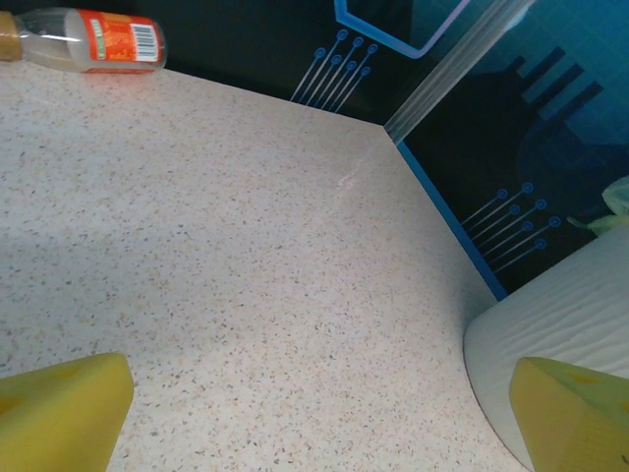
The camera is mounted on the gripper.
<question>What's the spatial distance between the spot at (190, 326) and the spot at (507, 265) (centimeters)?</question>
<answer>Approximately 59 centimeters</answer>
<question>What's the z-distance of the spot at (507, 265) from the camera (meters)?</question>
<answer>Approximately 0.69 meters</answer>
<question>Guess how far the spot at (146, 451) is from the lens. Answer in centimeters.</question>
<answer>Approximately 24 centimeters</answer>
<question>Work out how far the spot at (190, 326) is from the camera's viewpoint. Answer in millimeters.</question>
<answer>Approximately 311 millimeters</answer>
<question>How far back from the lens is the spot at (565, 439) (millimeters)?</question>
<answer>Approximately 72 millimeters</answer>
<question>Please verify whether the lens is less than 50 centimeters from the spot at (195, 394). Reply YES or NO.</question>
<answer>YES</answer>
